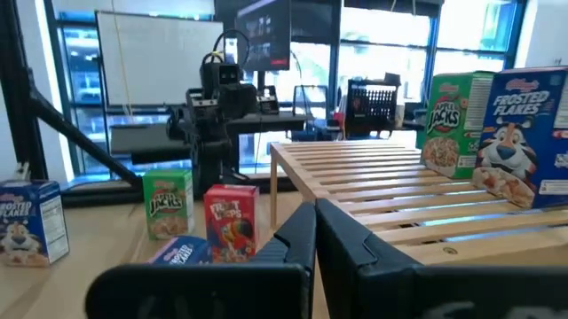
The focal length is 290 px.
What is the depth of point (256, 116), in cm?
119.6
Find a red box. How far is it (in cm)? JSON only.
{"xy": [232, 199], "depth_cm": 41.7}
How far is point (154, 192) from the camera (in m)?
0.50
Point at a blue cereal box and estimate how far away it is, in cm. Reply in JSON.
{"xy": [521, 163], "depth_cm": 25.9}
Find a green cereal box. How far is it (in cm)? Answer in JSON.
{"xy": [169, 184], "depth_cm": 49.5}
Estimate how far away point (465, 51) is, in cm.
418.7
